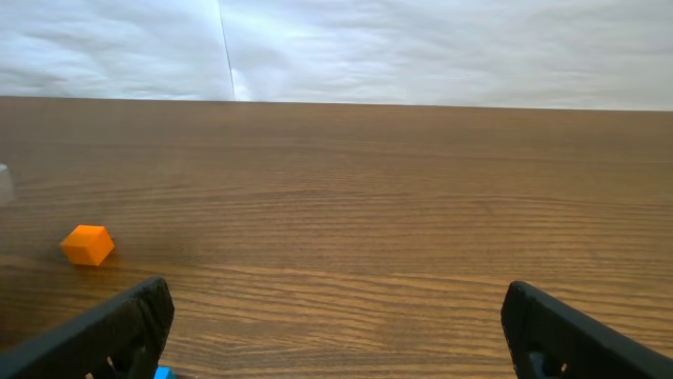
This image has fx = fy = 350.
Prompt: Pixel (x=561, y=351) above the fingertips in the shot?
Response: no

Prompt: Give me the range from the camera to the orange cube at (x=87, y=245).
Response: 31 centimeters

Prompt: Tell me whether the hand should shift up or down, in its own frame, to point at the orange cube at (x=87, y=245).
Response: down

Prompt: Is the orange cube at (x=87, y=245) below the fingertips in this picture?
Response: no

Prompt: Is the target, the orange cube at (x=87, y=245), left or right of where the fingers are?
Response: left

